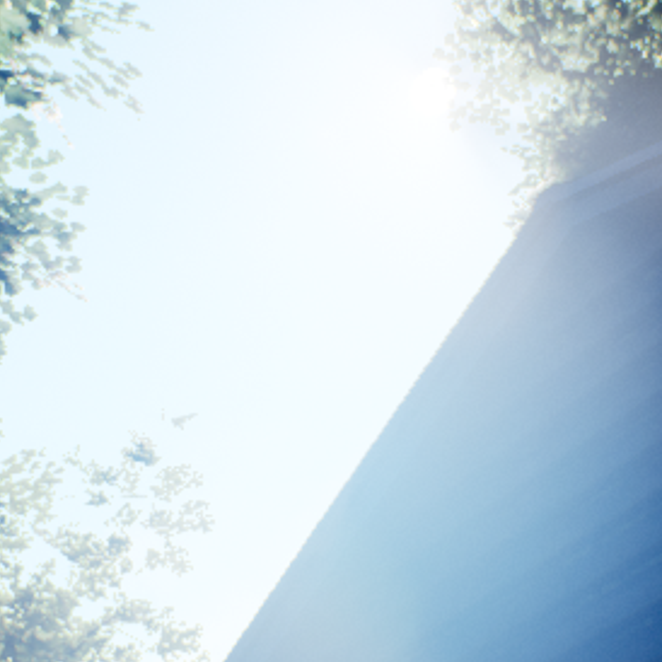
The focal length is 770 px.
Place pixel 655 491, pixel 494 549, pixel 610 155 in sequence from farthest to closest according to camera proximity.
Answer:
1. pixel 610 155
2. pixel 494 549
3. pixel 655 491

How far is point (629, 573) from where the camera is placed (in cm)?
408

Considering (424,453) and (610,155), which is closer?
(424,453)

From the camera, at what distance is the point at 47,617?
74.1 feet

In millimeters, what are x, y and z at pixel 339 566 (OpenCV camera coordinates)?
(51, 1475, 4666)

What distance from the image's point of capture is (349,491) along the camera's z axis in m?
4.59

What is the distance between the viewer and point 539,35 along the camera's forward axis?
67.4 ft

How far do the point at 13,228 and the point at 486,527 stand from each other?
73.2 ft

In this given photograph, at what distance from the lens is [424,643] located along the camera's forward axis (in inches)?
184

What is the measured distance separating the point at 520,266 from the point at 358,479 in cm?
154

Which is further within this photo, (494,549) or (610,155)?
(610,155)

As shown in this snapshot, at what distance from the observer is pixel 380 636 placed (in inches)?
191

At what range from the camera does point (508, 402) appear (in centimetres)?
480

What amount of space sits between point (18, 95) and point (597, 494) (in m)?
16.1

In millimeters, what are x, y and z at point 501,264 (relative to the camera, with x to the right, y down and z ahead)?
(950, -348, 4408)

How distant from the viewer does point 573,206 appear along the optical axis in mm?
4338

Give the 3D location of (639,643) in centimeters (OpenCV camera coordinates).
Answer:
(162, 166, 395)

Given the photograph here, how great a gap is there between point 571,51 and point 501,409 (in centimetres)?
1750

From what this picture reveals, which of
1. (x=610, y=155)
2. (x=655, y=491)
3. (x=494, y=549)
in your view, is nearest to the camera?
(x=655, y=491)

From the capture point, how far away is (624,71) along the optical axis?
65.2 feet

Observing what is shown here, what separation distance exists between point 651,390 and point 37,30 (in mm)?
19877

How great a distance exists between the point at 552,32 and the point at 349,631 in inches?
729
